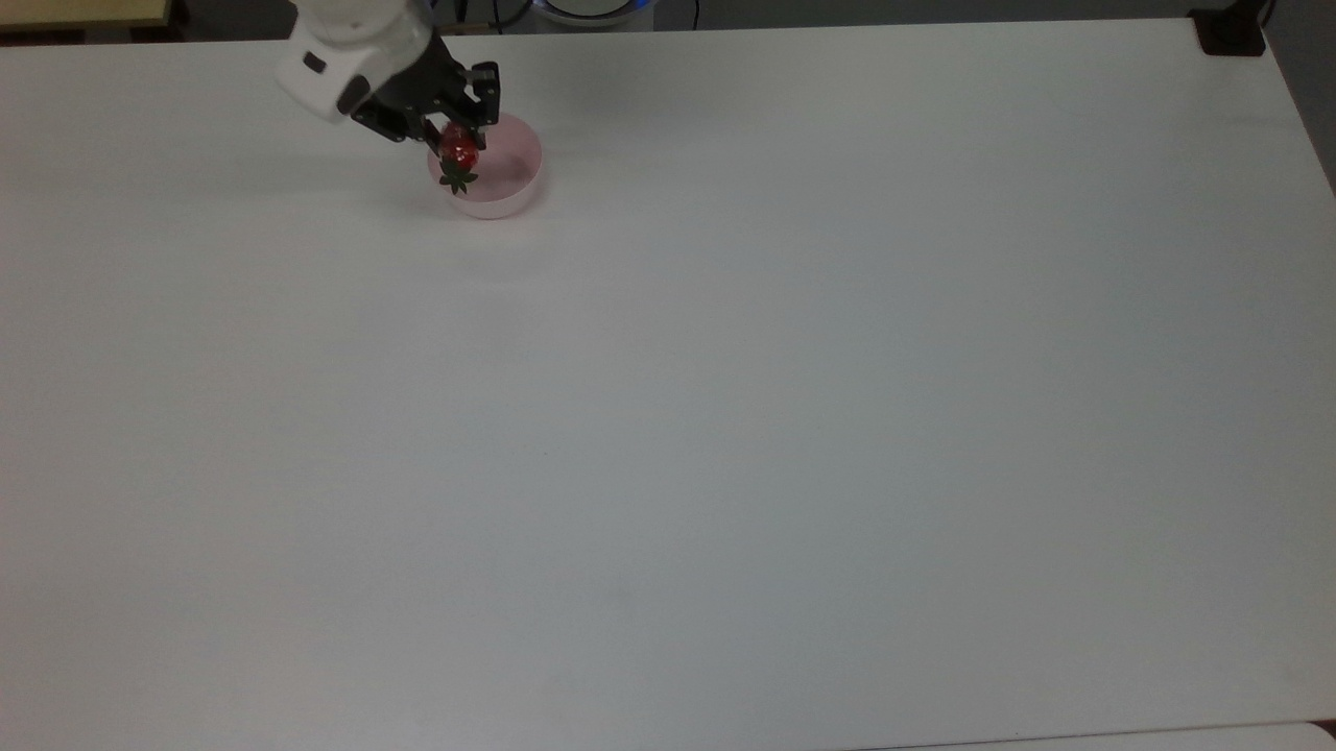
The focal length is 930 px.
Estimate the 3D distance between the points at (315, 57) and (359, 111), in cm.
12.2
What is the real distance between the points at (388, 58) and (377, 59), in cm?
1.2
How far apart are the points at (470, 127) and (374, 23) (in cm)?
19.5
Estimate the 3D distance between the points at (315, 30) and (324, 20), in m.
0.018
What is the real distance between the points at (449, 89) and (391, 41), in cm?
11.3
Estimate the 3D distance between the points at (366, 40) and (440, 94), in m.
0.129
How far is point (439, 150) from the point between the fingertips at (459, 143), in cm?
2.1
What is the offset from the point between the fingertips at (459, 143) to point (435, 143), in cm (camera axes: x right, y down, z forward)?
-1.9, 0.5, -1.9
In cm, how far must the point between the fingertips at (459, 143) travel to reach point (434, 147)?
2.9
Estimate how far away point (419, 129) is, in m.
0.858
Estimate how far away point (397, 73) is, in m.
0.737
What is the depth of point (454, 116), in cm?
83.5
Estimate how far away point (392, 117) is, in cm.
86.4
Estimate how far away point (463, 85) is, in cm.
80.4
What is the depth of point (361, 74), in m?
0.699
